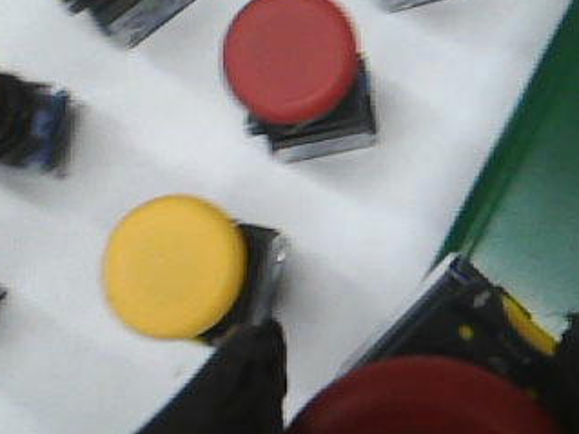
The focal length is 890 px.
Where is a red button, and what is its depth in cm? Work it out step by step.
Location: (289, 48)
Opposite edges: (230, 86), (350, 26)
Apparent size = sqrt((350 - 230)**2 + (86 - 26)**2) = 134 px
Actual size ~ 3.7 cm
Depth = focal length * actual size / apparent size = 890 * 3.7 / 134 = 24.6 cm
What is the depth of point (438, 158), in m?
0.314
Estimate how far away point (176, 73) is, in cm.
32.4
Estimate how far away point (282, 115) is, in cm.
24.3
